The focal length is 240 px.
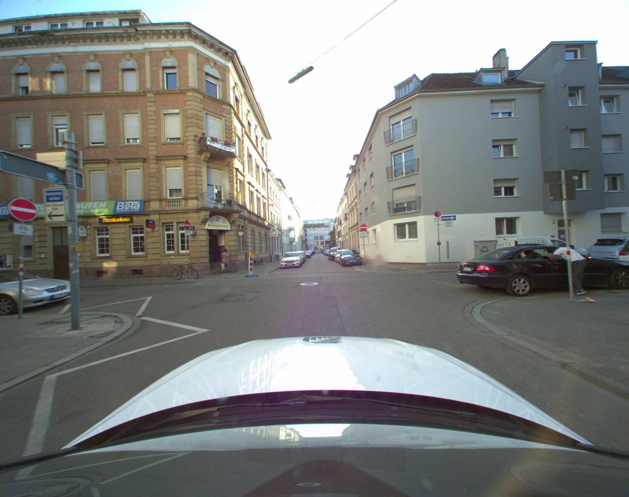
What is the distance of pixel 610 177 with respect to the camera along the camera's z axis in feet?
57.7

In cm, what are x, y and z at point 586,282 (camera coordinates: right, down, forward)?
(755, 100, 664)

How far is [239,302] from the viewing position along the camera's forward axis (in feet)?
22.7

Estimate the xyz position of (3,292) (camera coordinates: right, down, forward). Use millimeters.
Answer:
(-9588, 1349, 7154)

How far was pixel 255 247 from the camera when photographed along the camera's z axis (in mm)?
23994

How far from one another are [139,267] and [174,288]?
26.6 ft

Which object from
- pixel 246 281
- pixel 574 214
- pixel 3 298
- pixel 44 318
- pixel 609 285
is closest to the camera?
pixel 44 318

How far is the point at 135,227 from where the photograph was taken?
54.0 feet

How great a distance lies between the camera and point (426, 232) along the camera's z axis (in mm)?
16016

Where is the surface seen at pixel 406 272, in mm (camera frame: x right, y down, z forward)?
(5108, 1440, 13766)

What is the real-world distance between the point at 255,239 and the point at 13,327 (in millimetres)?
18750

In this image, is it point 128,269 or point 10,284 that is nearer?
point 10,284

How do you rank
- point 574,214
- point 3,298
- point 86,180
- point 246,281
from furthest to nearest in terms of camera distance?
point 574,214 > point 246,281 > point 3,298 > point 86,180

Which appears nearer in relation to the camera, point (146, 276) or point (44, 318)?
point (44, 318)

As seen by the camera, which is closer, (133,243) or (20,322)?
(20,322)

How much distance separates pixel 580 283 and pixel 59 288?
16288 millimetres

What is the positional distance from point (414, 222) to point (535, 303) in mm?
11608

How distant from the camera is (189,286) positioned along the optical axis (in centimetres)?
1099

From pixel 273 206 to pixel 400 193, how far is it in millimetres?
20074

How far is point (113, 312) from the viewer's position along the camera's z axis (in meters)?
6.67

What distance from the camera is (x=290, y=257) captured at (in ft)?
70.9

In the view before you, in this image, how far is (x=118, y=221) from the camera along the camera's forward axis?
52.5 feet

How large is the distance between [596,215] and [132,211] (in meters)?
31.5
